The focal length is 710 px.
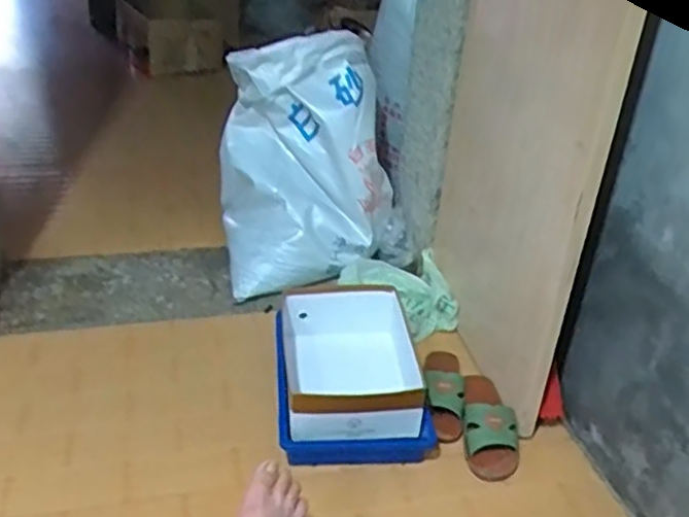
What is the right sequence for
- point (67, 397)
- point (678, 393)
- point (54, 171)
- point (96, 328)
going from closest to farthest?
1. point (678, 393)
2. point (67, 397)
3. point (96, 328)
4. point (54, 171)

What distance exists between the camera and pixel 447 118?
141.2cm

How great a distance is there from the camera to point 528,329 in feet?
3.69

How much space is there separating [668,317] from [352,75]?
0.77 metres

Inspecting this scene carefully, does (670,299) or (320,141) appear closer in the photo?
(670,299)

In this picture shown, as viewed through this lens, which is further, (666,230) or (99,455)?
(99,455)

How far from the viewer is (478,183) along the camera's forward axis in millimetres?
1353

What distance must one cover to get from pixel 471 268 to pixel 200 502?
2.233ft

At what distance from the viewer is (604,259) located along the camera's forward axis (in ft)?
3.60

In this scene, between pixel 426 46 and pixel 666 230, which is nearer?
pixel 666 230

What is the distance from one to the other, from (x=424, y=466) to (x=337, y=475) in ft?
0.47

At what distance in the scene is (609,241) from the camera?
1.09 m

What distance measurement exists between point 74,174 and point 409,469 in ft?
4.49

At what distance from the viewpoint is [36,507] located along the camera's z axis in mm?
1015

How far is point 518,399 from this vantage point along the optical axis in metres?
1.16

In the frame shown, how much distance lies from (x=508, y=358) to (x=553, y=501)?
23.1 cm

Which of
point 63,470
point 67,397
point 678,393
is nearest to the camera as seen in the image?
point 678,393

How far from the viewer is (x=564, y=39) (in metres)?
0.97

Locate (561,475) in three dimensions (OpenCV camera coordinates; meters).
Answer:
(0.345, 0.344, 1.121)

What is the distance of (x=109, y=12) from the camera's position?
8.398 feet

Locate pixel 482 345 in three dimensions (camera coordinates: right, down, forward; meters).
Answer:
(0.263, 0.166, 1.348)

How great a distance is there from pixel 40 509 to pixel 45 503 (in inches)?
0.50

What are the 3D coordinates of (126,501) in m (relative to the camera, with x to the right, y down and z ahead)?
(-0.314, 0.349, 1.017)
